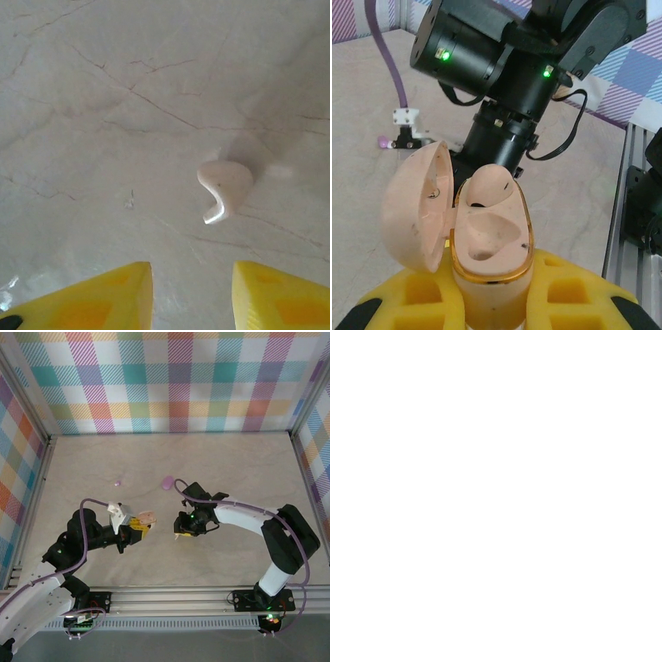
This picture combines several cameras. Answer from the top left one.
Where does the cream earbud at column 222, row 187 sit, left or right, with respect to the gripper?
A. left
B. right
B. right
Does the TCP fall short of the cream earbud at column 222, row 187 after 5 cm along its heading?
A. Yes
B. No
B. No
